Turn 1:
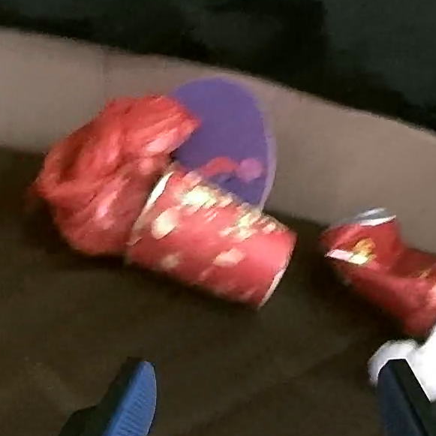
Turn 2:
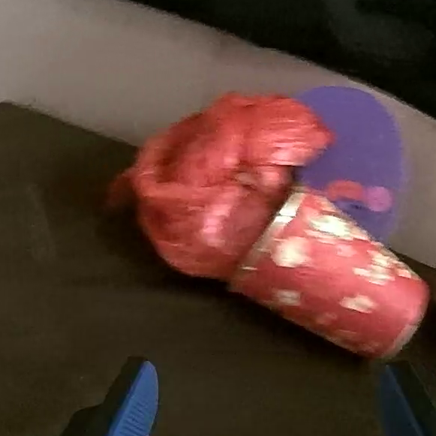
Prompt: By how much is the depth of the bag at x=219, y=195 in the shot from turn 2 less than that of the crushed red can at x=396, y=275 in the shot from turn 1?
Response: 8.3 cm

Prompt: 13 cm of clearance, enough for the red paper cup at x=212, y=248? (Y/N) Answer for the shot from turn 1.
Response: Y

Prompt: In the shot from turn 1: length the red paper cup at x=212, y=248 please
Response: 8.5 cm

